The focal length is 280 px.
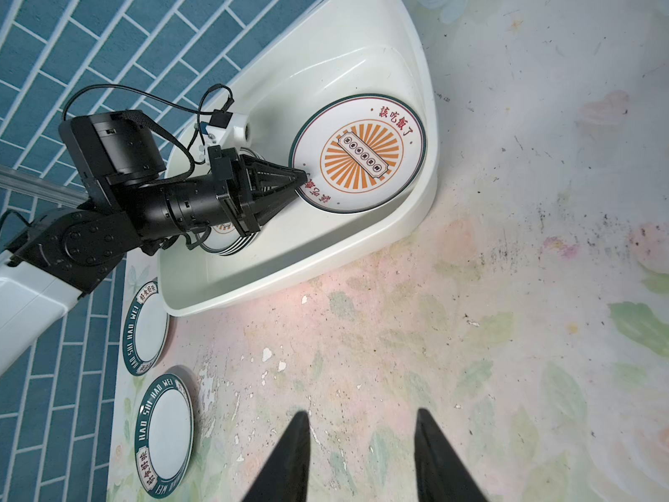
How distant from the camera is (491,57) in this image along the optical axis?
12.98 inches

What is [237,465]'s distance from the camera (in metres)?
0.413

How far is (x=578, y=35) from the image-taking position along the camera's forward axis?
0.283 metres

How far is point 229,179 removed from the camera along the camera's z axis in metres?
0.322

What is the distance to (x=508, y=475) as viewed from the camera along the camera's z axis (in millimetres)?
233

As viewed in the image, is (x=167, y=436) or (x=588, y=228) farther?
(x=167, y=436)

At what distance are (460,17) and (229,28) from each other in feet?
1.194

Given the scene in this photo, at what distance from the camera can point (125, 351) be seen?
643 mm

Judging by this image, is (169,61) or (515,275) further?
(169,61)

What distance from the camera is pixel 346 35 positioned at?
0.413m

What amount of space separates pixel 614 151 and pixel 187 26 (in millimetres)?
599

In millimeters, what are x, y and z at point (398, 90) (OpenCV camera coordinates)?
(90, -204, 388)

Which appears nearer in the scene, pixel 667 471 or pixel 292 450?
pixel 292 450

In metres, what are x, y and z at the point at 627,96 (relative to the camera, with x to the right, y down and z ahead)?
(0.273, -0.135, 0.247)

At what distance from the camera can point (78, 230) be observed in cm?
26.5

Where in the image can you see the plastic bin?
[296, 261]

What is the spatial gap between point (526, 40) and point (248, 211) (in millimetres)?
365

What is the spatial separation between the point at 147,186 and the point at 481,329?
37.4cm
